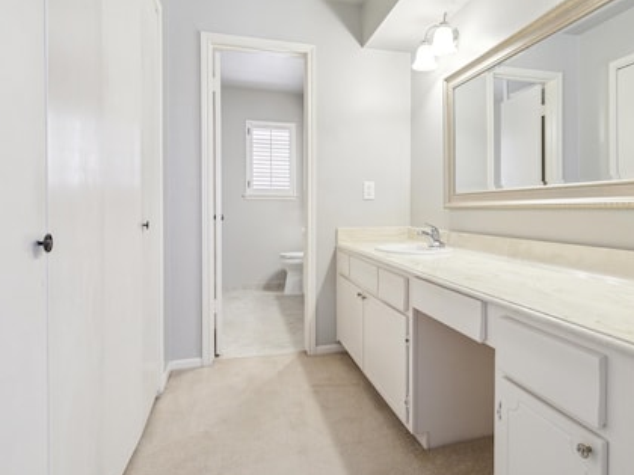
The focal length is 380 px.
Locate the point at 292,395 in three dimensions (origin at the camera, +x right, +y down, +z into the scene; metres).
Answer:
(-0.11, 0.85, 2.14)

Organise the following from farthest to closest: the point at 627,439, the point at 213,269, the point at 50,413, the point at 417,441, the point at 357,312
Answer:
1. the point at 213,269
2. the point at 357,312
3. the point at 417,441
4. the point at 50,413
5. the point at 627,439

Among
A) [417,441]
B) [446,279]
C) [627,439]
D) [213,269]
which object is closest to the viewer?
[627,439]

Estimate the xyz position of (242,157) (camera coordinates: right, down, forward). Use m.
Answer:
(-0.88, -1.01, 4.75)

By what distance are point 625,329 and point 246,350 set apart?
253 cm

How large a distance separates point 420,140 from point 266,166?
267 centimetres

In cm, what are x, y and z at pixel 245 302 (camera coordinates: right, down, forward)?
(-73, 68, 424)

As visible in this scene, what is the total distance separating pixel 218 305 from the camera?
276 centimetres

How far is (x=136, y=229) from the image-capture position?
5.64 ft

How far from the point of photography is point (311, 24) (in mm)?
2524

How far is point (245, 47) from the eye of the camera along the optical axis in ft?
8.11

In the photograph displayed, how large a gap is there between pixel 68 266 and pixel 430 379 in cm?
129

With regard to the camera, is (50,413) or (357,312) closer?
(50,413)

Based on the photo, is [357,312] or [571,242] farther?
[357,312]

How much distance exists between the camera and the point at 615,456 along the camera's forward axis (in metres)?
0.63

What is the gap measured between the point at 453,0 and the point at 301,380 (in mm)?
2300

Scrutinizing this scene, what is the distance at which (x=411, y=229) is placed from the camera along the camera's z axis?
103 inches

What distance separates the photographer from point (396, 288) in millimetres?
1594

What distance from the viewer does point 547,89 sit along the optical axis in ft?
4.55

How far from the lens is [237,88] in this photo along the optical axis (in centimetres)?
465

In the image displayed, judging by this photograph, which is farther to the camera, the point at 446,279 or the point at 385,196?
the point at 385,196

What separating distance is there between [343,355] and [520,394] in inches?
74.5

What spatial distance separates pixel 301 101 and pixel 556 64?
3801mm
